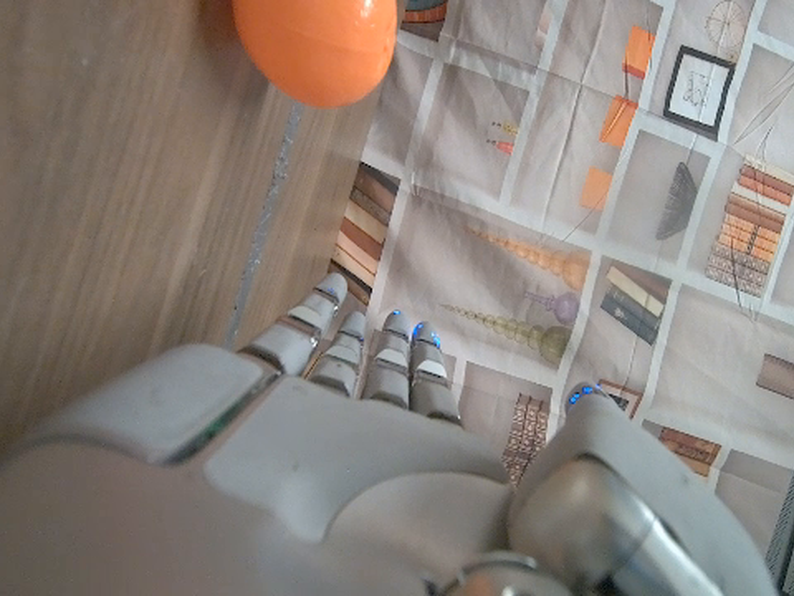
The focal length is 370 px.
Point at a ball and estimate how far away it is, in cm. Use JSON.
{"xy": [318, 42], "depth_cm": 15.1}
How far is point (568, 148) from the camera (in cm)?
55.0
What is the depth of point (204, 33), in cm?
15.4
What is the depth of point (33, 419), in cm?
12.8
